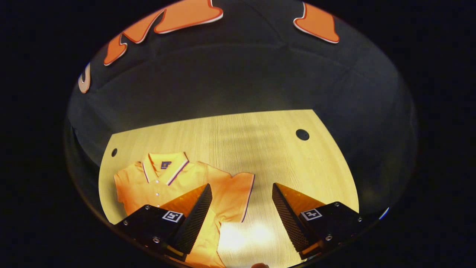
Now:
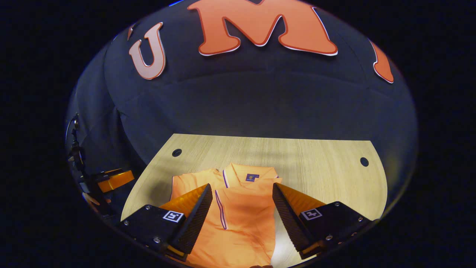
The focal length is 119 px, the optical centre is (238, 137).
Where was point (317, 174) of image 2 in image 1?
[232, 153]
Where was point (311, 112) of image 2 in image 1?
[213, 86]
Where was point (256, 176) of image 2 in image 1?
[169, 163]
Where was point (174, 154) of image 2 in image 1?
[112, 154]
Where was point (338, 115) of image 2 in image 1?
[251, 83]
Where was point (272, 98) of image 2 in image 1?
[165, 81]
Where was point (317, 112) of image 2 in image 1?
[219, 84]
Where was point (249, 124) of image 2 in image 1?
[159, 111]
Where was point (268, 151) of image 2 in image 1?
[181, 135]
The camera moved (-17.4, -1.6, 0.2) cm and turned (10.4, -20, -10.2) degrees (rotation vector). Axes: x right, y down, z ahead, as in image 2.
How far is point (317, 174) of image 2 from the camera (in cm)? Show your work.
Match in image 1: (232, 153)
Lens distortion: too large to triangulate
Depth ≈ 31.3 cm
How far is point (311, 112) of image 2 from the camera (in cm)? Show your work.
Match in image 1: (213, 86)
Lens distortion: too large to triangulate
Depth ≈ 33.2 cm
